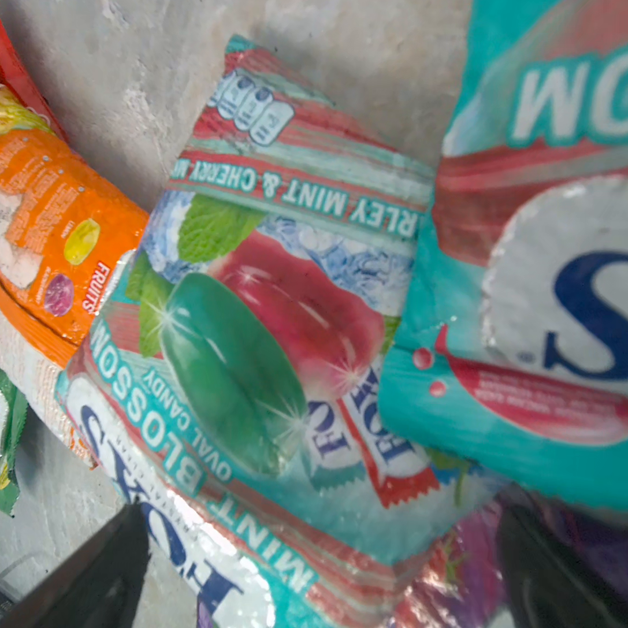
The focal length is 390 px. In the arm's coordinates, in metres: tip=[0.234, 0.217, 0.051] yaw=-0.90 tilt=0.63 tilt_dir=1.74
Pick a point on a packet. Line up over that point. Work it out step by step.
Packet: pixel (216, 388)
Going straight down, the gripper lands at: (319, 528)
Offset right in the image: about -0.026 m
Offset up in the image: about 0.030 m
Image right, in the arm's axes = (cos(yaw), sin(yaw)) = (cos(-0.90), sin(-0.90)) = (0.622, -0.783)
Image up, in the arm's axes = (-sin(yaw), cos(yaw)) = (0.783, 0.622)
Move = offset right * image right + offset up * image up = -0.026 * (0.622, -0.783) + 0.030 * (0.783, 0.622) = (0.007, 0.039) m
Goal = tip + move = (0.234, 0.217) + (0.007, 0.039) = (0.241, 0.256) m
Length of the move = sqrt(0.007^2 + 0.039^2) = 0.040 m
Lined up to begin with (within 0.02 m)? 0.040 >= 0.02, so no
